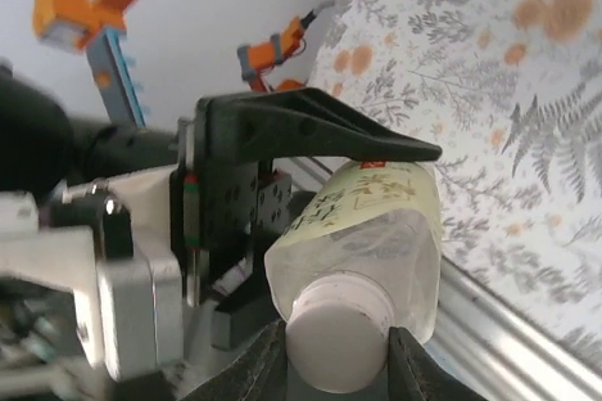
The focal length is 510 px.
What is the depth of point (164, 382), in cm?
111.0
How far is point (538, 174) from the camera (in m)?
0.470
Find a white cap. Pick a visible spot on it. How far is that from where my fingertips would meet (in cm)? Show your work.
Where the fingertips would meet: pixel (339, 334), depth ≈ 14.9 cm
White cap: pixel (340, 321), depth ≈ 13.5 cm
Ahead = object depth − fingertip depth = 13.5 − 14.9 = -1.4 cm
Right of the fingertips ≈ 0.1 cm
Down from the fingertips ≈ -0.5 cm
Straight-line distance = √(ahead² + right² + down²) = √((-1.4)² + 0.1² + (-0.5)²) = 1.5 cm
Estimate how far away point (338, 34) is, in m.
0.708
